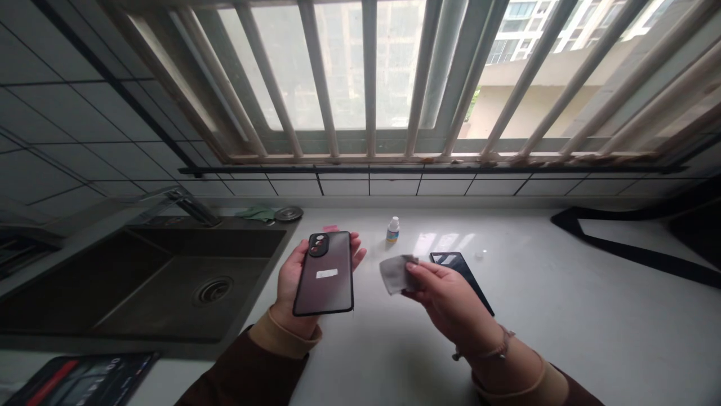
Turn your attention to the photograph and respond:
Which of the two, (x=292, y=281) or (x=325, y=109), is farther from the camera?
(x=325, y=109)

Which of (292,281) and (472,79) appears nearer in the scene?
(292,281)

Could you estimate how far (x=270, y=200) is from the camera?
0.607 m

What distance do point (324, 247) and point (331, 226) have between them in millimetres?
222

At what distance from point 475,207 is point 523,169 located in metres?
0.181

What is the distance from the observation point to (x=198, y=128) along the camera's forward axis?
43.1 cm

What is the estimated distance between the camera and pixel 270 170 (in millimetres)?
525

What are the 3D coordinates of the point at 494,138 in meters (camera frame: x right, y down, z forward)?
(0.315, -0.214, 0.443)

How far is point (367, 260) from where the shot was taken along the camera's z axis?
0.454 meters

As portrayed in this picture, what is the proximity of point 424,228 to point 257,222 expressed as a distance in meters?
0.507

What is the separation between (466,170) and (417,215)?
217mm

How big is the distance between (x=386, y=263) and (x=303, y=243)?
0.145 metres

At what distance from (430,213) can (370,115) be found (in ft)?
1.280

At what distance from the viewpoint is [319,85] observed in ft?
1.220

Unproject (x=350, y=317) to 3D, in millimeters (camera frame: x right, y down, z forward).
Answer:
(-27, 277, 331)

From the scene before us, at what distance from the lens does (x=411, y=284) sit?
277 millimetres

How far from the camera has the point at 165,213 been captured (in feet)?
2.110

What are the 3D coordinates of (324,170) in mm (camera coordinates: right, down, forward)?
(-117, -124, 507)

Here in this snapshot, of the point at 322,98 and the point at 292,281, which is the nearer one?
the point at 292,281

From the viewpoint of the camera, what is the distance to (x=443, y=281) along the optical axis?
249 mm

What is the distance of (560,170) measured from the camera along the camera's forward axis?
0.487 m
